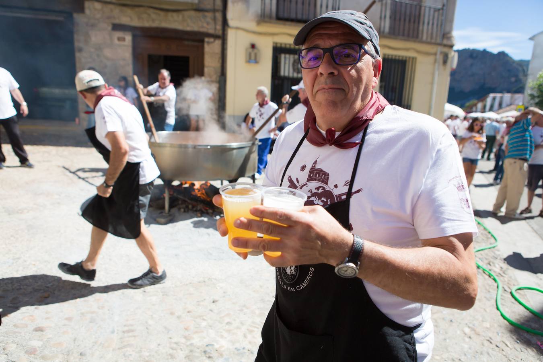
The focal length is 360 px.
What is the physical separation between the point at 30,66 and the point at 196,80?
7743 millimetres

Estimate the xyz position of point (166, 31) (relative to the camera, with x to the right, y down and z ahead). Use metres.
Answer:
(-3.28, -4.68, 11.28)

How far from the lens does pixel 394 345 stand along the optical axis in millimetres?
1259

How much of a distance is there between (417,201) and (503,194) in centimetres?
732

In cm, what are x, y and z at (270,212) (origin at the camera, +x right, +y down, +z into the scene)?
(0, 9, 99)

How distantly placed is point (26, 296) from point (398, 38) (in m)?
14.4

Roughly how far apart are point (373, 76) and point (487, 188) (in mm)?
9756

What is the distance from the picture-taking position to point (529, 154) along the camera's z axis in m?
6.82

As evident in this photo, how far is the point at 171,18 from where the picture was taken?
11320 millimetres

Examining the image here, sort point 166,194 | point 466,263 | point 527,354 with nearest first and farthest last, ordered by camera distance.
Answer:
point 466,263 < point 527,354 < point 166,194

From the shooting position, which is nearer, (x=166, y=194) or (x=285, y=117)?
(x=166, y=194)

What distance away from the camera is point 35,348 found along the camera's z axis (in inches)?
106

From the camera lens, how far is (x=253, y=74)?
1266 centimetres

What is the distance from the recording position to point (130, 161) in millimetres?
3488

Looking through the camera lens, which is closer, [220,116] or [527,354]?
[527,354]

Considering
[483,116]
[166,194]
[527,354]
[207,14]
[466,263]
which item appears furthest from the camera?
[483,116]

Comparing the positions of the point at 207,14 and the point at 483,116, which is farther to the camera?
the point at 483,116

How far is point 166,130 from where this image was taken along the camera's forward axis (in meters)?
8.27

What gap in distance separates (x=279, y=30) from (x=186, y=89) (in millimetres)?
4011

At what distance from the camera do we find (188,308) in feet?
10.9

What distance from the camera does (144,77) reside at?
38.0 feet

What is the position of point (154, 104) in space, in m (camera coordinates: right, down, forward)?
(-2.65, -1.74, 8.19)

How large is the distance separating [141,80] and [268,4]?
5.18 m
